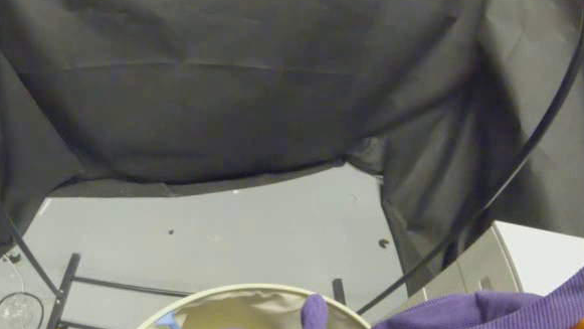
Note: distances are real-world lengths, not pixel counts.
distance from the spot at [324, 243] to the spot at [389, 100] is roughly 27.7 inches
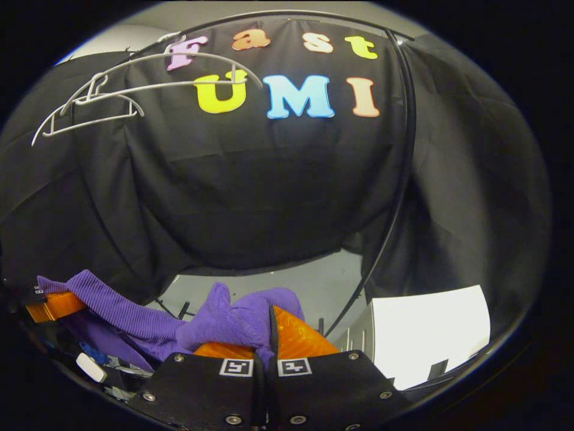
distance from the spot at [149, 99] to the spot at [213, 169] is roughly 27.1 inches
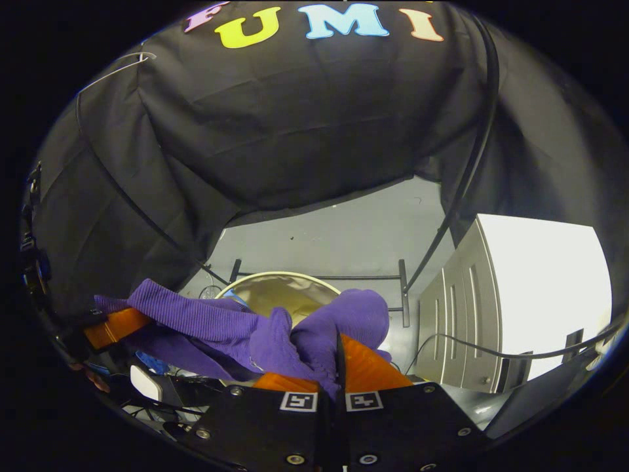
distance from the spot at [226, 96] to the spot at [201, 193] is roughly 24.6 inches
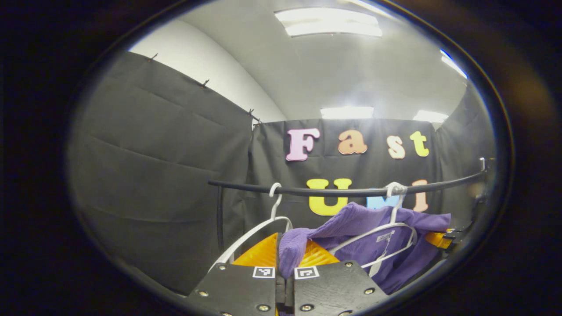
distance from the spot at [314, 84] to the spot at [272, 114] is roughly 42.8 inches
